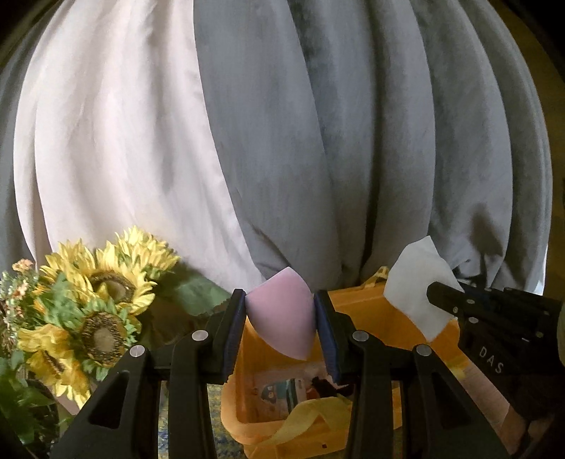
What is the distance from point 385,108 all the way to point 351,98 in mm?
60

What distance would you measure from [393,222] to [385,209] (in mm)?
24

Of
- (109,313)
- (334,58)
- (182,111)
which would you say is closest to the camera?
(109,313)

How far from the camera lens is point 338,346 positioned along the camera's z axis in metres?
0.071

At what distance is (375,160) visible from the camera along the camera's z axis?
28.8 cm

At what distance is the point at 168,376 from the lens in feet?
0.199

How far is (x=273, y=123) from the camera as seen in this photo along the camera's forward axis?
0.770 feet

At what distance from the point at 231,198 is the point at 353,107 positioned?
0.777 ft

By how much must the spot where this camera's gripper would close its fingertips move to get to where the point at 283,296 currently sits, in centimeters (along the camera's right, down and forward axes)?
(0.2, -0.7, -2.5)

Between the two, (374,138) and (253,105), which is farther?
(374,138)

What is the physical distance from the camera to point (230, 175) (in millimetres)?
317

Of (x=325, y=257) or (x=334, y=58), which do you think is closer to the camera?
(x=334, y=58)

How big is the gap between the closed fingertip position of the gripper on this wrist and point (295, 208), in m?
0.169

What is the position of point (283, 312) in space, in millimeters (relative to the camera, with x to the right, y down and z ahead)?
(2, 35, 103)

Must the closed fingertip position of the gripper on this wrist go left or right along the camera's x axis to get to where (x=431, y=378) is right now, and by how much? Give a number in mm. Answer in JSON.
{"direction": "right", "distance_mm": 49}

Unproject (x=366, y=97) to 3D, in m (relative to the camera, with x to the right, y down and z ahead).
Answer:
(0.122, -0.202, 0.241)

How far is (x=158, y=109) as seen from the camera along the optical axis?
0.227m

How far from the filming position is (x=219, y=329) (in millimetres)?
81

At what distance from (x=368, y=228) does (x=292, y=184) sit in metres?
0.160

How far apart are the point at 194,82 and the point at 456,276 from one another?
654 millimetres

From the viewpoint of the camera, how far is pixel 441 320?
13.6 centimetres

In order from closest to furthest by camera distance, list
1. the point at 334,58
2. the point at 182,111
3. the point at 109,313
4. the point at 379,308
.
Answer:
the point at 109,313
the point at 334,58
the point at 182,111
the point at 379,308

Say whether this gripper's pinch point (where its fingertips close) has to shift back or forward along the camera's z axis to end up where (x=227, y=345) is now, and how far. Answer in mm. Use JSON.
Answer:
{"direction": "back", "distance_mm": 57}

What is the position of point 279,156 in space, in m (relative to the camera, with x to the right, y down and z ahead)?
(0.000, -0.102, 0.251)

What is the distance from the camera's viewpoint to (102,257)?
0.187 m

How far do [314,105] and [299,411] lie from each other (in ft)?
1.002

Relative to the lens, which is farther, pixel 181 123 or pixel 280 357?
pixel 280 357
